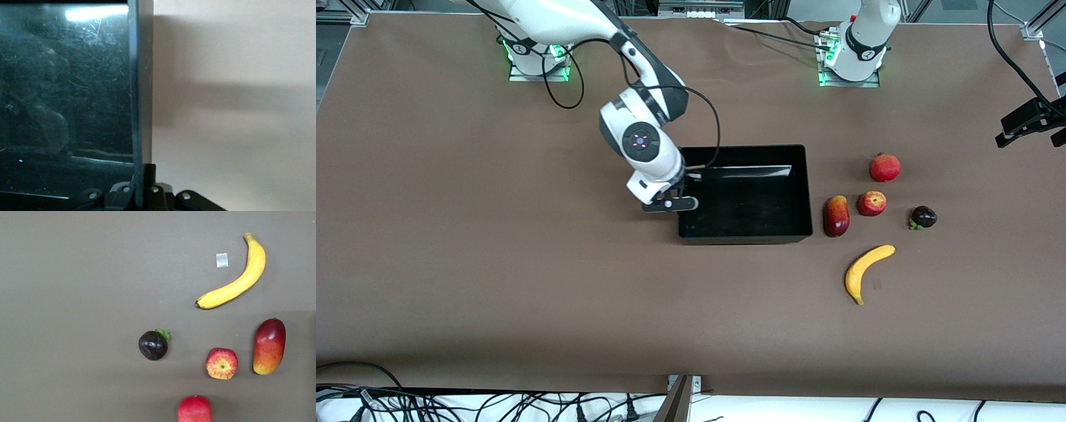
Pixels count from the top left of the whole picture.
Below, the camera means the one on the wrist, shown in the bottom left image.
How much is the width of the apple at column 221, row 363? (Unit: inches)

Around 2.6 inches.

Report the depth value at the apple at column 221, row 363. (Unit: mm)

Around 564 millimetres.

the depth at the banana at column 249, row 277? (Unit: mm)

Around 571 millimetres.

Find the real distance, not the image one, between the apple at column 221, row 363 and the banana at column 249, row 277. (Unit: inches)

Around 7.2 inches.

